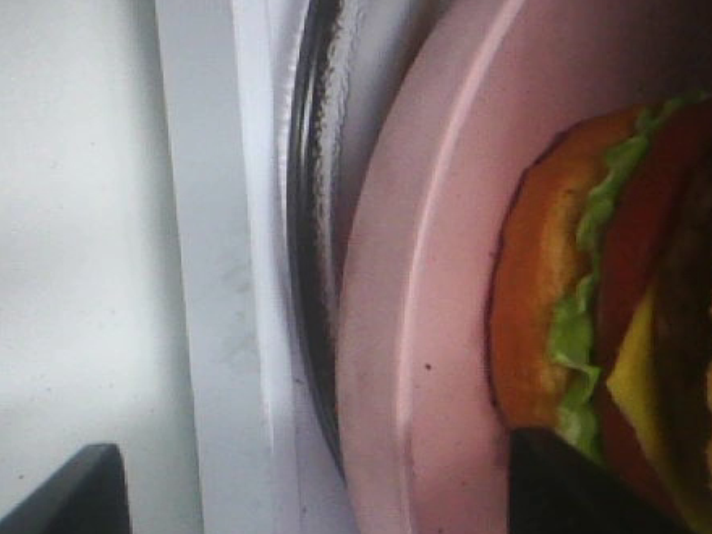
**Question:** Work out how far the burger at pixel (649, 295) is from the camera's viewpoint.
**Answer:** ~0.172 metres

**Question:** How far does the camera sit from the surface at (597, 201)?
**Answer:** ~0.180 metres

**Question:** What is the distance between the camera and the surface at (673, 161)?
**Answer:** ~0.179 metres

